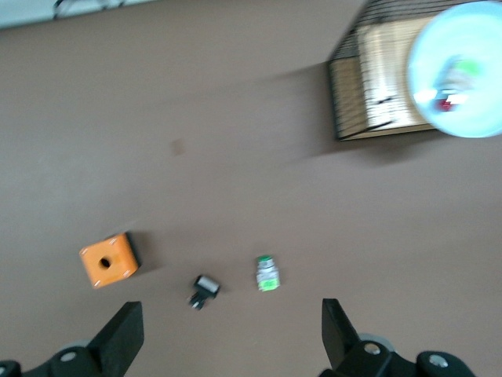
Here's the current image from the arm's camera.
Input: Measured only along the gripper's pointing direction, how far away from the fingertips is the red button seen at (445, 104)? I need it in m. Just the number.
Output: 0.282
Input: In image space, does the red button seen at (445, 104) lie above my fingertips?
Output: yes
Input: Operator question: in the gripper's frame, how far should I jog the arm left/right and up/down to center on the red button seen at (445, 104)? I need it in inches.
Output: right: 11.2, then up: 6.4
